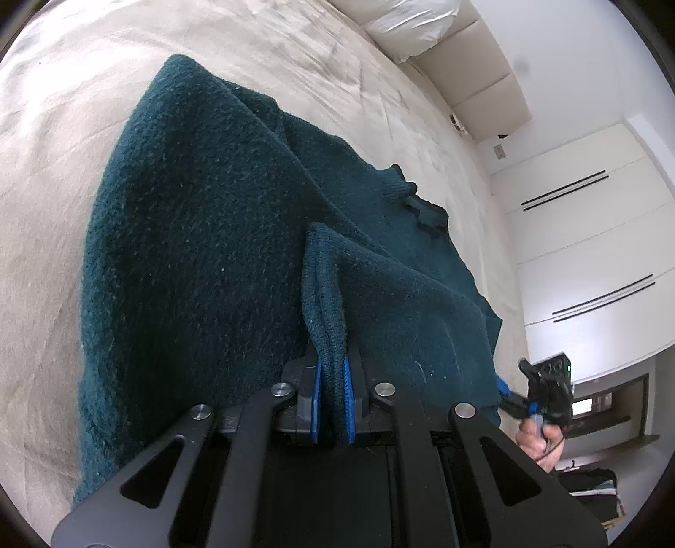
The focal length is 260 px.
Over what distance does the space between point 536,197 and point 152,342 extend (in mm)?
2525

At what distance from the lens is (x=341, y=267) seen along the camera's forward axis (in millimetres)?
123

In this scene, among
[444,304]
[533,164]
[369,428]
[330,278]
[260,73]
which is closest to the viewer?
[369,428]

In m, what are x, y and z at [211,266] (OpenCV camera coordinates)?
(-0.043, -0.002, 0.087)

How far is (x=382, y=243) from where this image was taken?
0.188m

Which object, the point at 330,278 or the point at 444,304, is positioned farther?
the point at 444,304

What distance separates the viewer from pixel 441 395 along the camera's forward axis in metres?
0.180

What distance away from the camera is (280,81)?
17.1 cm

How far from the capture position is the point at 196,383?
74 mm

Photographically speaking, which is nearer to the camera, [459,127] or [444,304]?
[444,304]

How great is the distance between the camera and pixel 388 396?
2.93 inches

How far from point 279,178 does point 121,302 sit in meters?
0.078

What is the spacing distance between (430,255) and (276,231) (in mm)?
180

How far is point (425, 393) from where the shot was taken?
16.9 centimetres

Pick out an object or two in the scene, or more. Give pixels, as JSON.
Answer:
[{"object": "cream bed sheet", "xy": [51, 176]}]

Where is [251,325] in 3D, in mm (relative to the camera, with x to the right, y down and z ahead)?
(-30, 20, 94)

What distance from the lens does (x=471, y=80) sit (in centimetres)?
114.7

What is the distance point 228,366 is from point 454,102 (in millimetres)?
1898
